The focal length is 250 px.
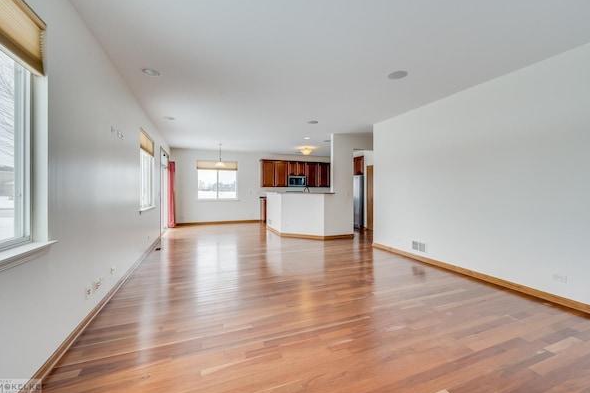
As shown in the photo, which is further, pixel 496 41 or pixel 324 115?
pixel 324 115

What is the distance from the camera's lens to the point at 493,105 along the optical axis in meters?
3.24

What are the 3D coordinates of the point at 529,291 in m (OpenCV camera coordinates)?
(2.75, 1.11, 2.88)

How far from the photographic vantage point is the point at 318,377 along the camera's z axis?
64.5 inches

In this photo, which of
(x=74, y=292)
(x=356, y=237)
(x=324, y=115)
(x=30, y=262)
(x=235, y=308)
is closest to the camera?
(x=30, y=262)

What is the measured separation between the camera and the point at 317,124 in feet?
17.8

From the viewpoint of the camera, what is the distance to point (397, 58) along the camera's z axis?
8.89 ft

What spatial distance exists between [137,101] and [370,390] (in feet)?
15.5

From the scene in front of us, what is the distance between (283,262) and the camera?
430cm

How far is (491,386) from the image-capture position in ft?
5.07

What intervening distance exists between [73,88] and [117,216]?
5.13 ft

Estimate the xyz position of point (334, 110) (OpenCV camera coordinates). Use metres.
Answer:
(0.72, -1.55, 4.49)

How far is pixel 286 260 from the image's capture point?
4421mm

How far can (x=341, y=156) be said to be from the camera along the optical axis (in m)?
6.30

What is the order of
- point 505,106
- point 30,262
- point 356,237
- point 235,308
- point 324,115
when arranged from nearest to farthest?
point 30,262, point 235,308, point 505,106, point 324,115, point 356,237

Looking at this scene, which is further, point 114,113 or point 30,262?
point 114,113

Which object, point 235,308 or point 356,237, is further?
point 356,237

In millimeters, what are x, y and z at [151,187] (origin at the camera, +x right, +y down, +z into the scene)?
(-3123, -200, 5589)

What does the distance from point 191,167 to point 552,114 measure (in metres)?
8.95

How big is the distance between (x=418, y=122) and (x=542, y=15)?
92.3 inches

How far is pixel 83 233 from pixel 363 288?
2945 millimetres

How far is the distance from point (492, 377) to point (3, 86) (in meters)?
3.47

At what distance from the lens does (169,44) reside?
2.53m
